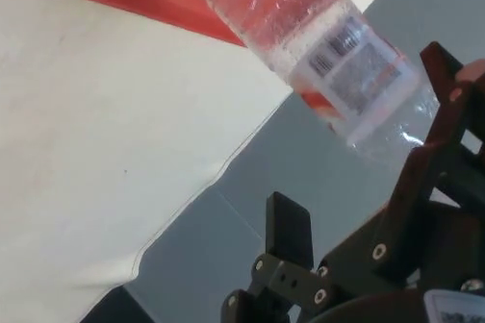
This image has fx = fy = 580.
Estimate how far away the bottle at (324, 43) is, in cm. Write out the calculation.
True size ≈ 5.3 cm
Endpoints: (286, 82), (358, 9)
Size in pixels = √((358 − 286)² + (82 − 9)²) = 103 px
Depth = focal length × true size / size in pixels = 580 × 5.3 / 103 = 29.8 cm
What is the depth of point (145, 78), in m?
0.454
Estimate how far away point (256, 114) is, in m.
0.754
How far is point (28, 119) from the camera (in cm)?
38.3
